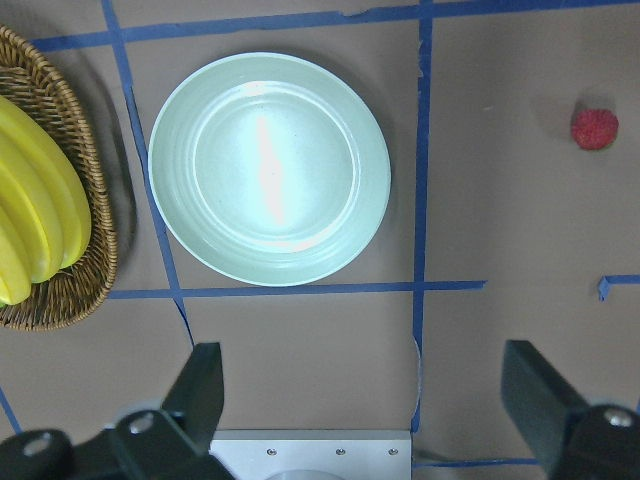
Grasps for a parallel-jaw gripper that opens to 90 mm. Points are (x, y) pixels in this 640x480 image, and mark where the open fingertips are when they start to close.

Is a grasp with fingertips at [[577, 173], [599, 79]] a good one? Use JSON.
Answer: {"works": true}

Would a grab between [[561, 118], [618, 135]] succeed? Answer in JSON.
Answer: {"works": true}

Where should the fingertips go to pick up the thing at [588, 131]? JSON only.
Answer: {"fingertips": [[568, 157], [611, 95]]}

